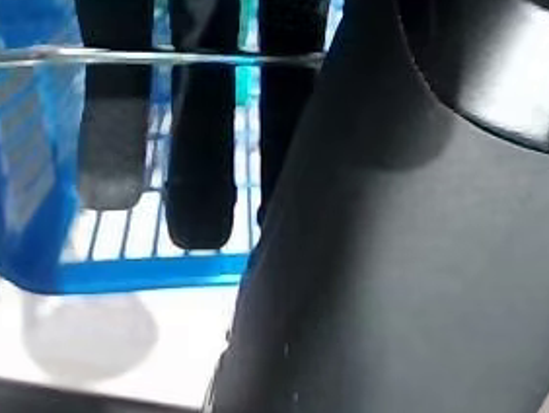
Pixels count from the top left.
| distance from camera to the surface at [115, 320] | 0.746 m |
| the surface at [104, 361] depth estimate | 0.773 m |
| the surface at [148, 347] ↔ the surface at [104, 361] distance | 0.054 m |
